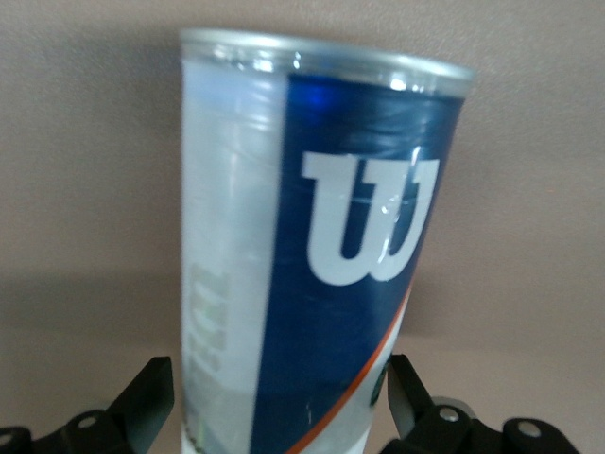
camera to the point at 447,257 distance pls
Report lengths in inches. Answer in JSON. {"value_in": 6.0}
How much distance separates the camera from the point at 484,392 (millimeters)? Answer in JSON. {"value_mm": 180}
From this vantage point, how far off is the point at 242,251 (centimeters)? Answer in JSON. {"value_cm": 10.3}
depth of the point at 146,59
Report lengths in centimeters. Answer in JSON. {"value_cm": 12.7}
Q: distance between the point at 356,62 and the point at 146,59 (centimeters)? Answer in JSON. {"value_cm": 7.9}
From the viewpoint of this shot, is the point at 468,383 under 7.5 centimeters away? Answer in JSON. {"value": false}
